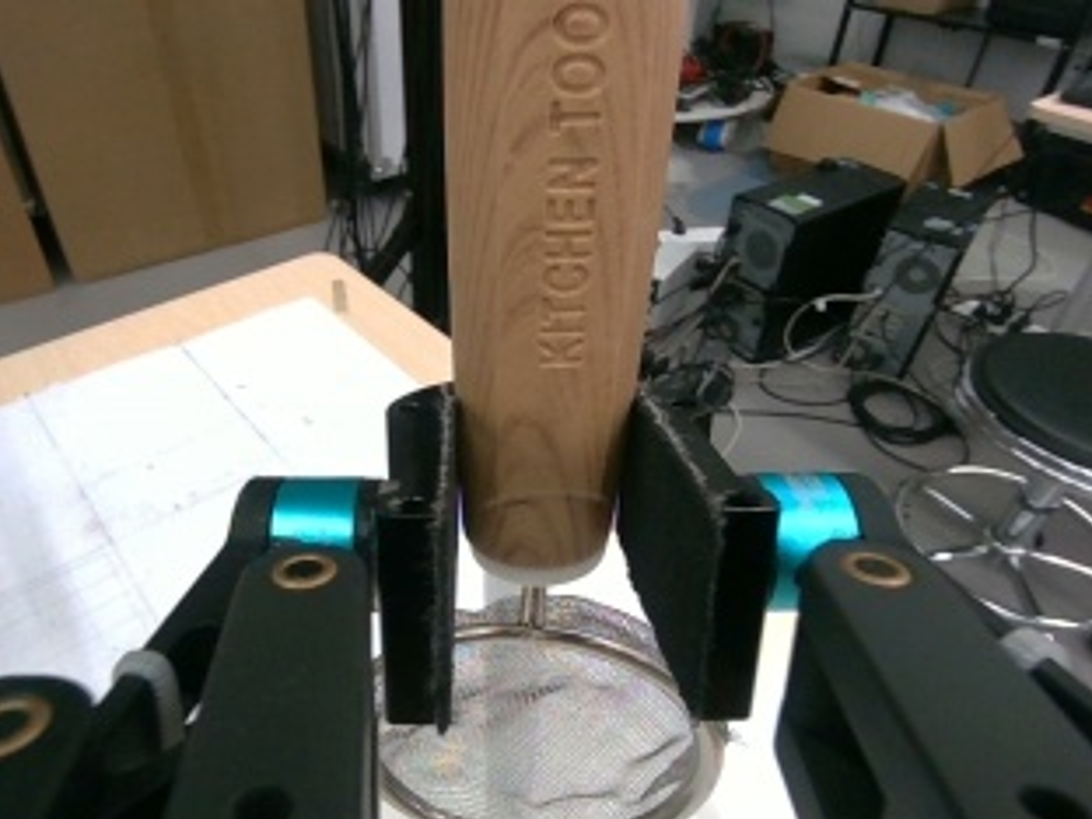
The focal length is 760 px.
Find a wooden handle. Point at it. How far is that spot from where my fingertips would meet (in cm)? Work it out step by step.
Where the fingertips would meet: pixel (521, 463), depth ≈ 11.2 cm
Wooden handle: pixel (561, 64), depth ≈ 7.4 cm
Ahead = object depth - fingertip depth = 7.4 - 11.2 = -3.8 cm
Right of the fingertips ≈ 0.1 cm
Down from the fingertips ≈ -4.1 cm
Total distance = sqrt(ahead^2 + right^2 + down^2) = sqrt((-3.8)^2 + 0.1^2 + (-4.1)^2) = 5.6 cm
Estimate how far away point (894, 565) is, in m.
0.067
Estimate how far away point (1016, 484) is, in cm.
147.0
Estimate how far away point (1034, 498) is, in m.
1.212
